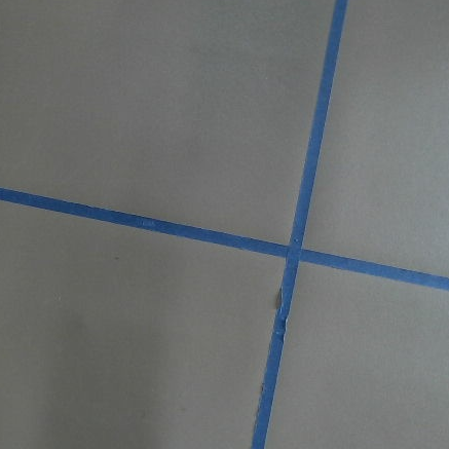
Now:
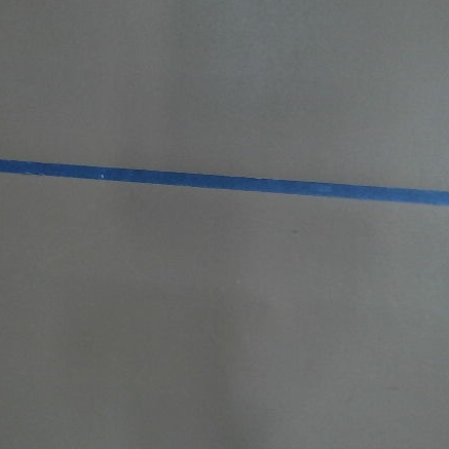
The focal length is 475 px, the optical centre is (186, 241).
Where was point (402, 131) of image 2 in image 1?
[221, 181]
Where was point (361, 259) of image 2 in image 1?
[171, 289]
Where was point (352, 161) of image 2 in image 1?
[175, 202]
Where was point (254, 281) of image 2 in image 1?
[74, 298]
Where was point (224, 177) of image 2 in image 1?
[61, 201]
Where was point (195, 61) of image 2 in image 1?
[50, 94]
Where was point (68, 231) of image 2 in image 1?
out of view
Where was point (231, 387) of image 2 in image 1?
[40, 394]
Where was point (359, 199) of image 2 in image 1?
[176, 236]
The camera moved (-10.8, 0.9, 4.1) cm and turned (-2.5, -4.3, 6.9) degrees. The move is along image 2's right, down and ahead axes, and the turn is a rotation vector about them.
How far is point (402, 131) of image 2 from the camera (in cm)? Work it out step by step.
Match in image 1: (221, 181)
Lens distortion: small
Corrected for the turn = (221, 181) rotated by (2.5, 4.3, -6.9) degrees = (249, 153)
Disparity in x = 249 − 402 = -153 px
Pixels from centre = 249 − 186 = 63 px
Depth = (focal length × move right − pixels from centre × move ahead) / disparity = (475 × (-10.8) − 63 × 4.1) / (-153) = (-5130 − 258.3) / (-153) = -5388.3 / (-153) = 35.2 cm
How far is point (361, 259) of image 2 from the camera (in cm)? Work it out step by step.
Match in image 1: (171, 289)
Lens distortion: small
Corrected for the turn = (171, 289) rotated by (2.5, 4.3, -6.9) degrees = (211, 268)
Disparity in x = 211 − 361 = -150 px
Pixels from centre = 211 − 186 = 25 px
Depth = (focal length × move right − pixels from centre × move ahead) / disparity = (475 × (-10.8) − 25 × 4.1) / (-150) = (-5130 − 102.5) / (-150) = -5232.5 / (-150) = 34.9 cm
